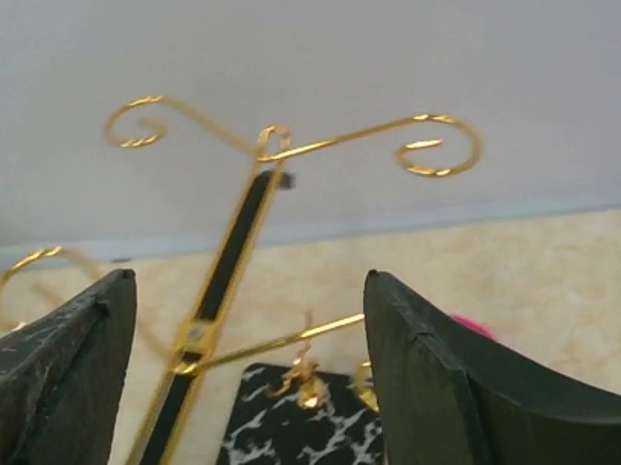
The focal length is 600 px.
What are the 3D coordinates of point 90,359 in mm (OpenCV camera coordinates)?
(-41, 24, 109)

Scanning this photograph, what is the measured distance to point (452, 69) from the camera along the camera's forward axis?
557 millimetres

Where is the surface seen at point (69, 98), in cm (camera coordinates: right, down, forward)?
(-24.0, -13.3, 57.2)

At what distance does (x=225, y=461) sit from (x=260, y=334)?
137 mm

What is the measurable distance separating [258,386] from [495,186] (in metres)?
0.336

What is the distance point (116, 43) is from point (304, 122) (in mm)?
196

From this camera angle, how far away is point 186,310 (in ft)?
2.136

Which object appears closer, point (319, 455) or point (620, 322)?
point (319, 455)

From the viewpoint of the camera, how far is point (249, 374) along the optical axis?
22.43 inches

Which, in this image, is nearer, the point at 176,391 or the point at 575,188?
the point at 176,391

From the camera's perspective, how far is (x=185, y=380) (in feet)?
0.915

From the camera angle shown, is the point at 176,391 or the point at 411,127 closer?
the point at 176,391

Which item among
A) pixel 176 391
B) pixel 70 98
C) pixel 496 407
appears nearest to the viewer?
pixel 496 407

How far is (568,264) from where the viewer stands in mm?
629

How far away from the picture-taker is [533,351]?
571 mm

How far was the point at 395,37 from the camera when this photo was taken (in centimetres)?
53.0

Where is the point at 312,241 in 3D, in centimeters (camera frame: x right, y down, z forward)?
(0.1, 1.0, 69.2)

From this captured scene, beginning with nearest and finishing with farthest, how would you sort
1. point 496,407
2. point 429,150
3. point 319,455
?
point 496,407 < point 319,455 < point 429,150

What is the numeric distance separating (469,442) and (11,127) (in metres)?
0.626

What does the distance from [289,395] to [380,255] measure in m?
0.194

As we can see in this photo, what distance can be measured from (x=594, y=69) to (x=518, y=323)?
24.8 cm

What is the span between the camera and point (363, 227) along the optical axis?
69.5 centimetres

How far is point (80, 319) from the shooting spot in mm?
106
